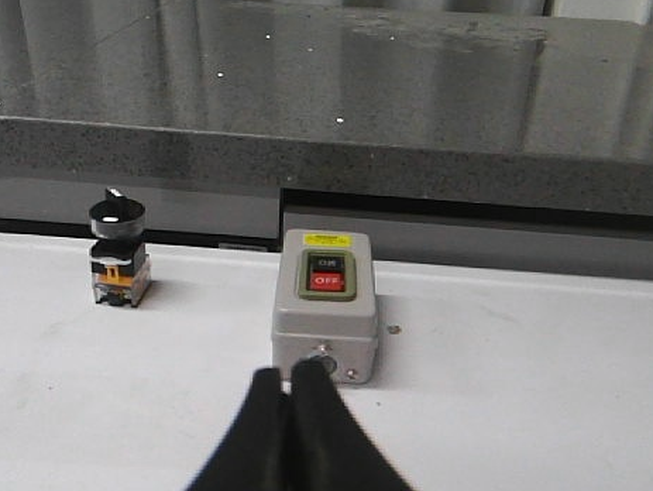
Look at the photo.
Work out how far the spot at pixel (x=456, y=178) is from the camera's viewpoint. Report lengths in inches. 19.5
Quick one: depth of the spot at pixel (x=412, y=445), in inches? 14.4
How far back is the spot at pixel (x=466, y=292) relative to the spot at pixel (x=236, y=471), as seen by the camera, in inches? 16.7
